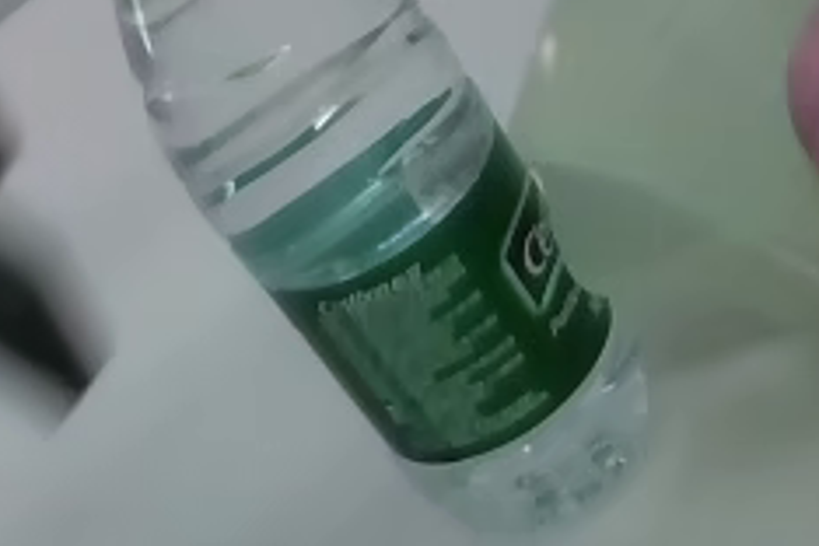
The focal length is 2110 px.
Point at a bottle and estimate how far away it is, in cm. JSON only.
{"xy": [330, 131], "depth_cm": 40.2}
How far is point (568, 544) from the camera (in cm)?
46.2
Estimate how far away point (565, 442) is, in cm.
45.3
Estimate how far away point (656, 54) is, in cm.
50.7
